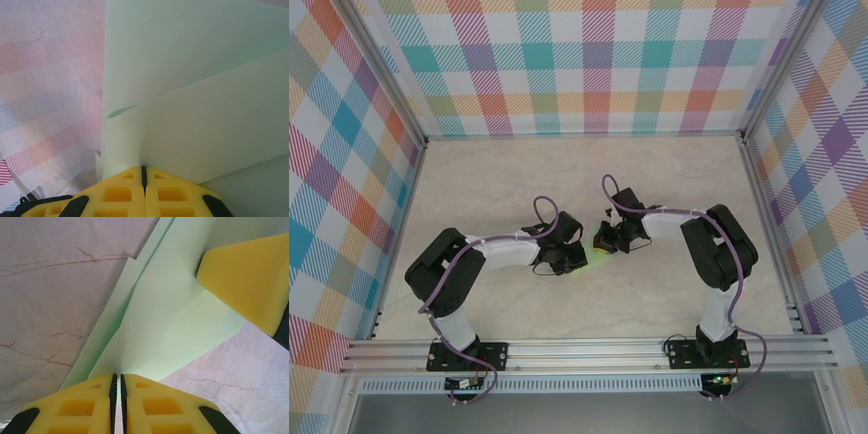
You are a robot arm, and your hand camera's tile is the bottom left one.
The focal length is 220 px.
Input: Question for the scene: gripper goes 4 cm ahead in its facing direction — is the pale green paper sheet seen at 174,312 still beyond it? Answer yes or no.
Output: No.
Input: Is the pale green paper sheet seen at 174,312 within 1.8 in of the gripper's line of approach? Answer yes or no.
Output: Yes.
